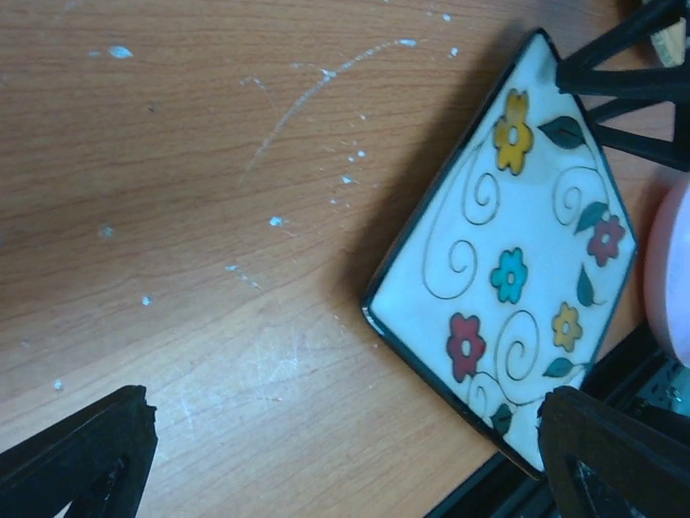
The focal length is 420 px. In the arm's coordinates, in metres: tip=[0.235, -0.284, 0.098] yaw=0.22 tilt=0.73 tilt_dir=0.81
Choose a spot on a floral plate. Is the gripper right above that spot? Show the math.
Floral plate: pixel (494, 291)
Spot straight below the gripper: (213, 340)
Error right in the image ≈ 0.165 m
Error up in the image ≈ 0.008 m
Image right, in the arm's axes = (cos(yaw), sin(yaw)) = (cos(0.22), sin(0.22)) = (0.976, 0.218)
Image up, in the arm's axes = (-sin(yaw), cos(yaw)) = (-0.218, 0.976)
Move = error right × image right + error up × image up = 0.165 × (0.976, 0.218) + 0.008 × (-0.218, 0.976) = (0.159, 0.044) m
Target = tip + move = (0.235, -0.284) + (0.159, 0.044) = (0.394, -0.240) m
Distance to move = √(0.159² + 0.044²) = 0.165 m
Lined up (within 0.02 m)? 0.165 ≥ 0.02, so no
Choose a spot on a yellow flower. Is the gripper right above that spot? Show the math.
Yellow flower: pixel (513, 139)
Spot straight below the gripper: (213, 340)
Error right in the image ≈ 0.176 m
Error up in the image ≈ 0.098 m
Image right, in the arm's axes = (cos(yaw), sin(yaw)) = (cos(0.22), sin(0.22)) = (0.976, 0.218)
Image up, in the arm's axes = (-sin(yaw), cos(yaw)) = (-0.218, 0.976)
Move = error right × image right + error up × image up = 0.176 × (0.976, 0.218) + 0.098 × (-0.218, 0.976) = (0.150, 0.134) m
Target = tip + move = (0.235, -0.284) + (0.150, 0.134) = (0.385, -0.150) m
Distance to move = √(0.150² + 0.134²) = 0.201 m
Lined up (within 0.02 m)? 0.201 ≥ 0.02, so no
